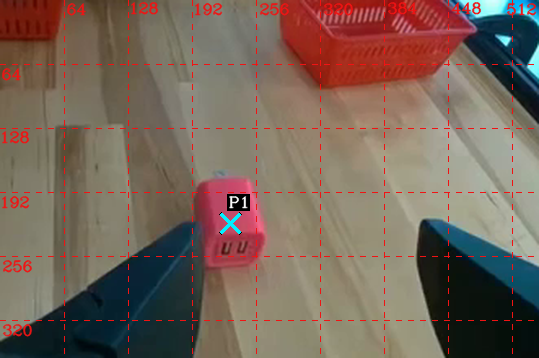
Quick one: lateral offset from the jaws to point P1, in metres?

0.033 m left

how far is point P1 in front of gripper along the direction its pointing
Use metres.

approximately 0.156 m

